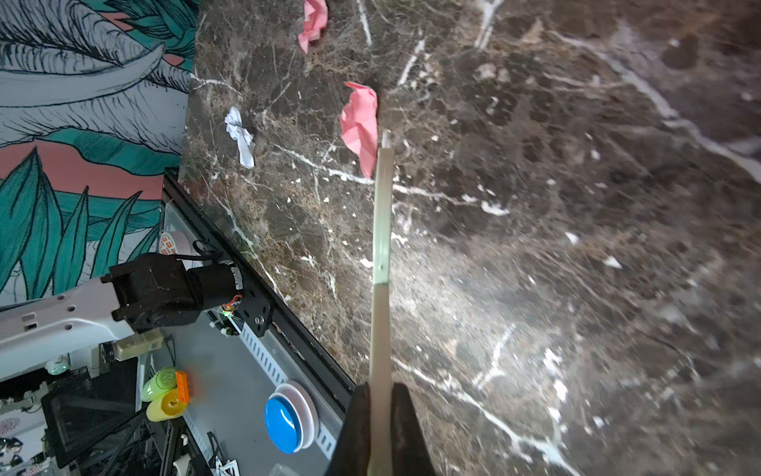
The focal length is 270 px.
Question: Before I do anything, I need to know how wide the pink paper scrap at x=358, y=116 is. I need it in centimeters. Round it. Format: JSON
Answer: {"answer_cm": 4}

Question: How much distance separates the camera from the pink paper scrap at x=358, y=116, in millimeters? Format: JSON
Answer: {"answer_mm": 276}

